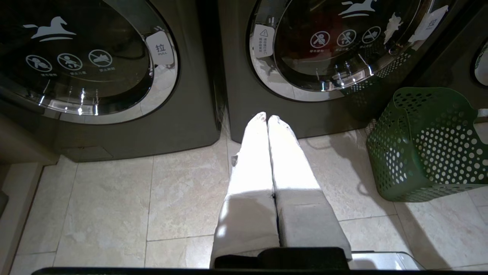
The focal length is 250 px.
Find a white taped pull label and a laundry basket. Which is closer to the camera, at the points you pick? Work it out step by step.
White taped pull label: at (156, 40), depth ≈ 62.4 cm
Laundry basket: at (427, 151), depth ≈ 103.1 cm
Compare the depths: 62.4 < 103.1
Closer: white taped pull label
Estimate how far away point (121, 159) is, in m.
1.118
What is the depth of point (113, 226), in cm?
98.9
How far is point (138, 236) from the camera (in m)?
0.967
